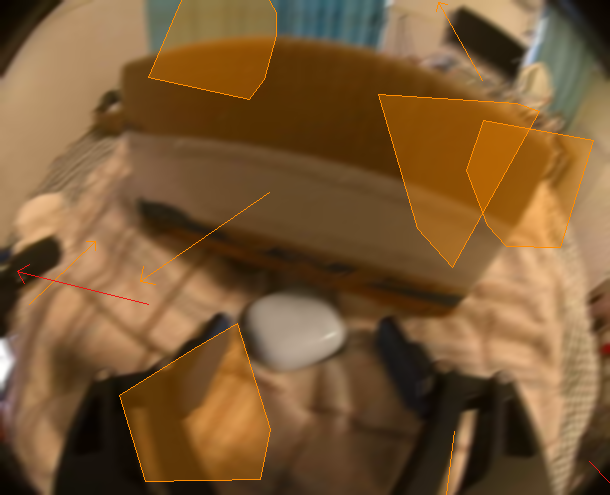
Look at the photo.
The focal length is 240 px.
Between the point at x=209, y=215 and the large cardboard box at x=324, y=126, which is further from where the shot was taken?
The point at x=209, y=215.
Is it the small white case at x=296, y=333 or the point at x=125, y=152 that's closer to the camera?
The small white case at x=296, y=333.
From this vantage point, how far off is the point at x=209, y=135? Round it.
3 inches.
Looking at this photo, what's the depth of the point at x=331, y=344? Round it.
4 inches.
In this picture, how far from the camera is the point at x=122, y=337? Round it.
4 inches.
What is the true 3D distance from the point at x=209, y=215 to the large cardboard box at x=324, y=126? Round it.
3 inches.
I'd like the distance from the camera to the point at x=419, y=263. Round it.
4 inches.
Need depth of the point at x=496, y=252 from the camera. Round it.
3 inches.
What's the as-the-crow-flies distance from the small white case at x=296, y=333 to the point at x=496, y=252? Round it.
4 inches.
